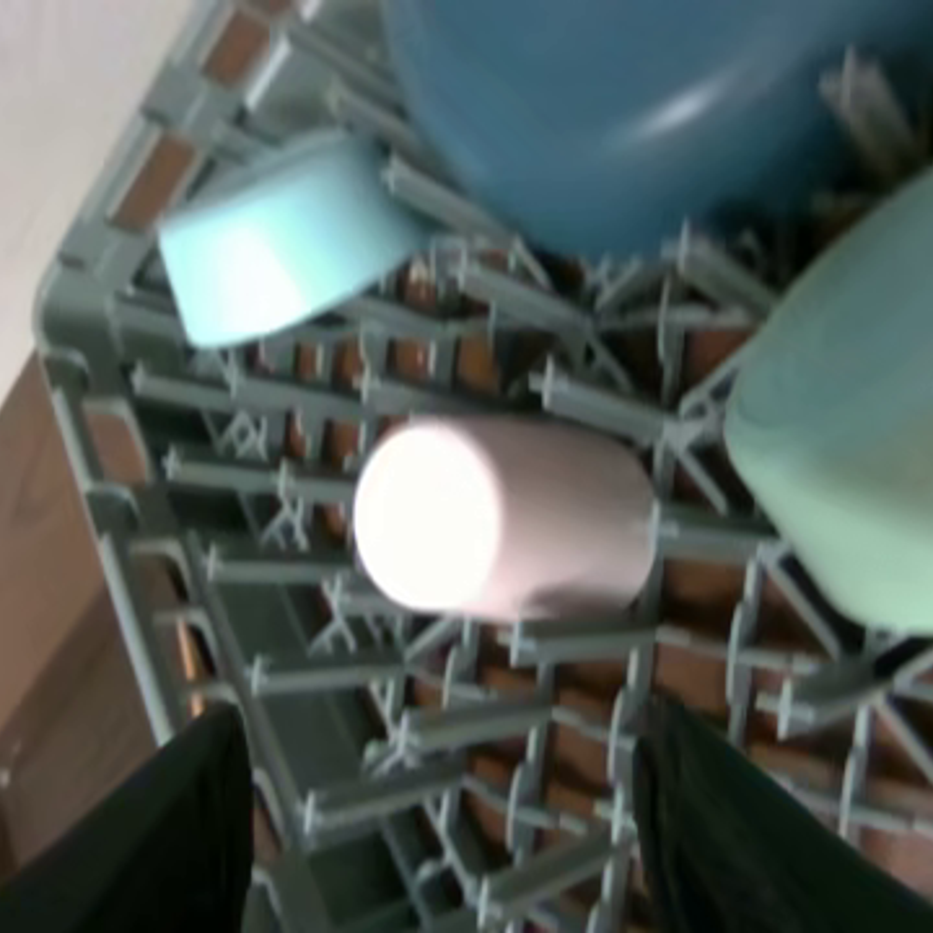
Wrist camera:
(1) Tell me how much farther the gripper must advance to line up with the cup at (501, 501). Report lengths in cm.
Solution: The approach-axis offset between the TCP and the cup at (501, 501) is 13.9 cm.
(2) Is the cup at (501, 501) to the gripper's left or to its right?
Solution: To bring the tool in line with the cup at (501, 501), nudge it right.
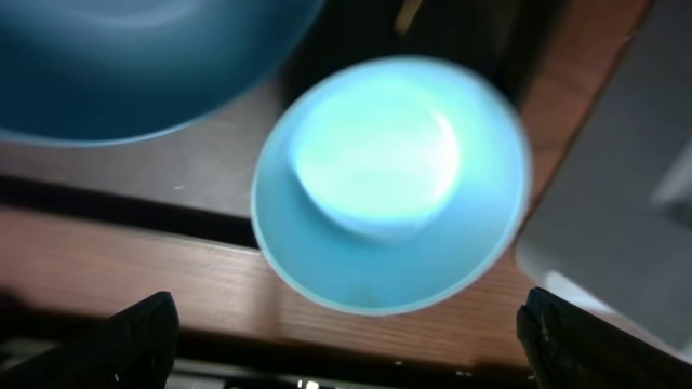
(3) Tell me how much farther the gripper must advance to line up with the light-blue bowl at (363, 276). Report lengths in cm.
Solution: The approach-axis offset between the TCP and the light-blue bowl at (363, 276) is 7.9 cm.
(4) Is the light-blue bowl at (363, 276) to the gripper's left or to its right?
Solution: To bring the tool in line with the light-blue bowl at (363, 276), nudge it right.
